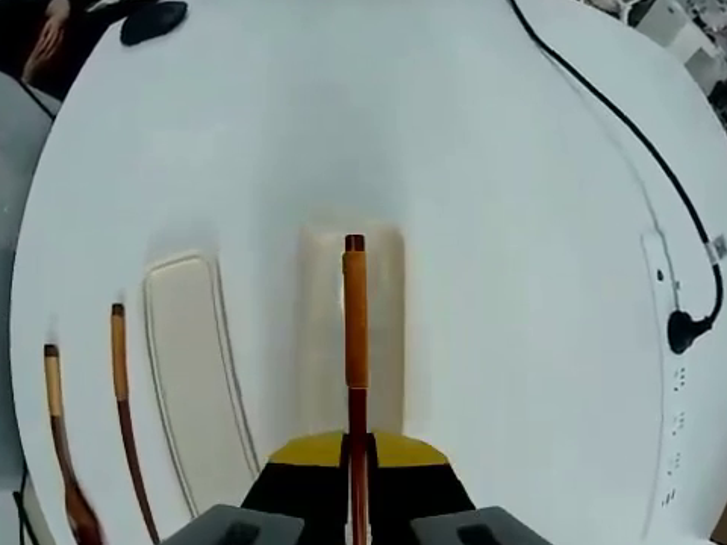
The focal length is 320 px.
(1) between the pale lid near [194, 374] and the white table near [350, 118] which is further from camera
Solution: white table
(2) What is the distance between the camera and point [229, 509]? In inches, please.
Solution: 2.1
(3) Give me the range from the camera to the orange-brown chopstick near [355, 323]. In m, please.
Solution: 0.123
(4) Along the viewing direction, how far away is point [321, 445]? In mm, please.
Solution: 91
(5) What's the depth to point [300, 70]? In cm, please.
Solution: 21.5
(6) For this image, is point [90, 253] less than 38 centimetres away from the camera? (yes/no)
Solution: yes
